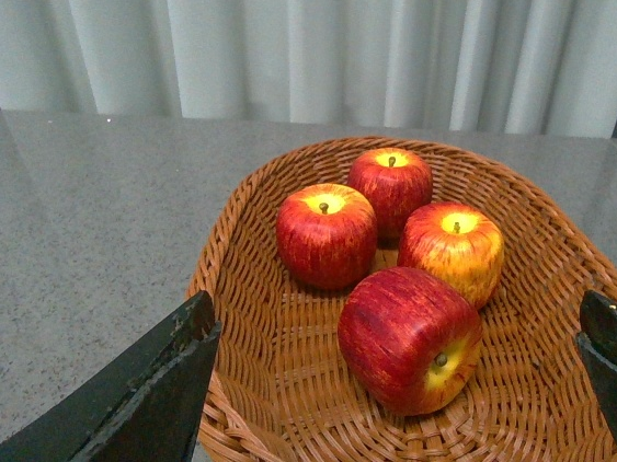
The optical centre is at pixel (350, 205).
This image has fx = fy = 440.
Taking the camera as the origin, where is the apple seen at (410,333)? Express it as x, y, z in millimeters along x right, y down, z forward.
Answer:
[27, 57, 196]
